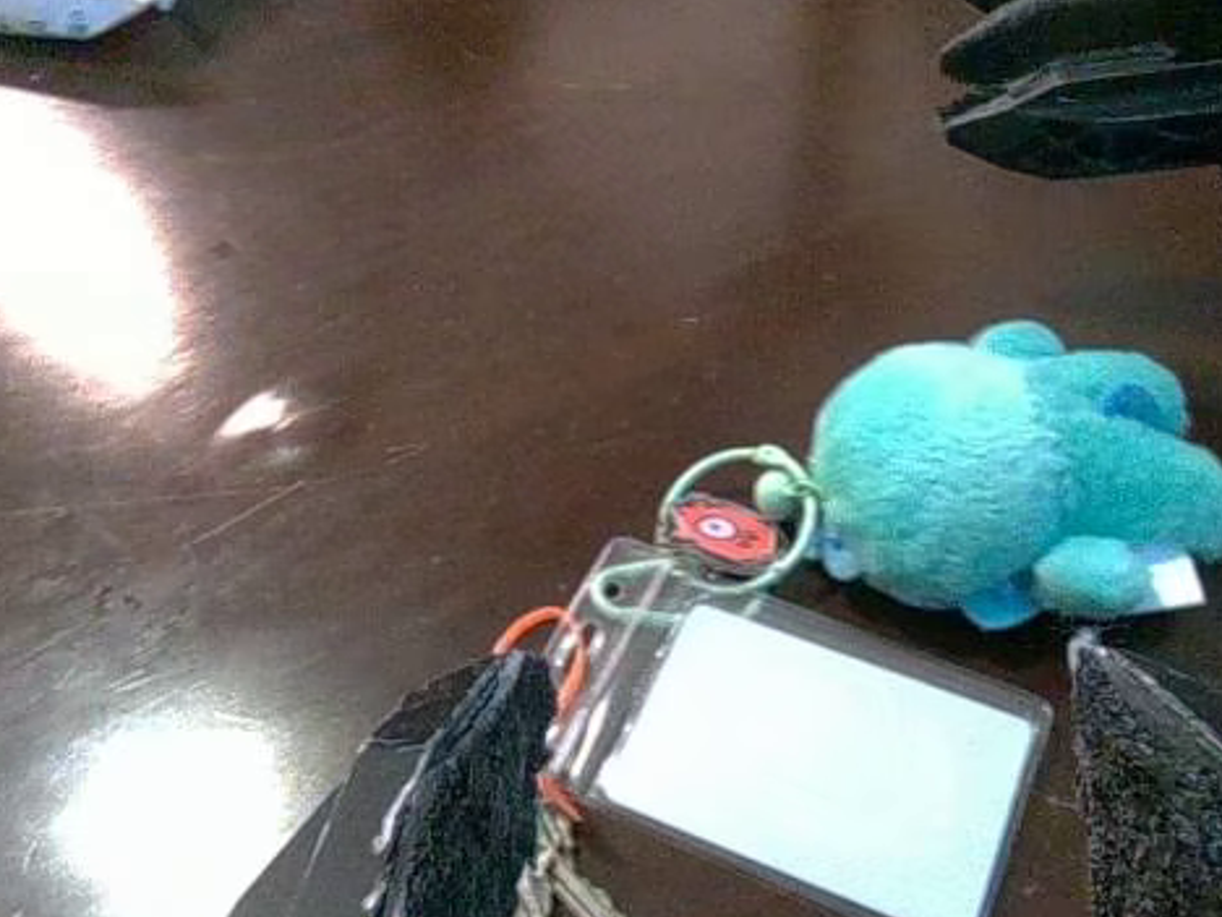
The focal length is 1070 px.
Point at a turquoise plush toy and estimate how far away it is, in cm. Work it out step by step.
Location: (1024, 471)
Edges: (819, 498), (1210, 451)
Span in pixels = sqrt((1210 - 819)^2 + (498 - 451)^2) = 394 px
True span: about 8.7 cm
Depth = focal length * true span / span in pixels = 1070 * 8.7 / 394 = 23.6 cm
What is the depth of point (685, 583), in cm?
24.3
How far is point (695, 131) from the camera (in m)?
0.367
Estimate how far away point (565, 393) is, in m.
0.286
